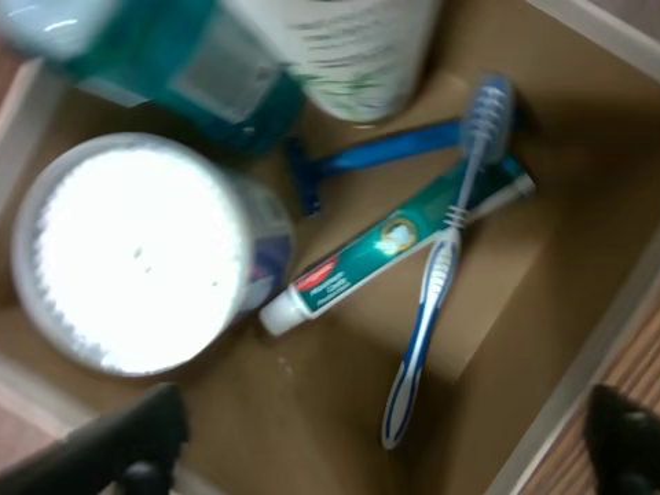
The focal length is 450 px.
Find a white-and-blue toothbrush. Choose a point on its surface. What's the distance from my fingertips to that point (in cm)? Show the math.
Where the fingertips would meet: pixel (382, 406), depth ≈ 9.5 cm
White-and-blue toothbrush: pixel (488, 118), depth ≈ 18.7 cm
Ahead = object depth − fingertip depth = 18.7 − 9.5 = 9.2 cm
Right of the fingertips ≈ 4.4 cm
Down from the fingertips ≈ -8.8 cm
Total distance = √(ahead² + right² + down²) = √(9.2² + 4.4² + (-8.8)²) = 13.5 cm
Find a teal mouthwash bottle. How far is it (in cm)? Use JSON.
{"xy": [168, 52], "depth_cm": 11.7}
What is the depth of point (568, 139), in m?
0.212
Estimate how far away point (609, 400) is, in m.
0.085
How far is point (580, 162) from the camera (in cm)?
21.9
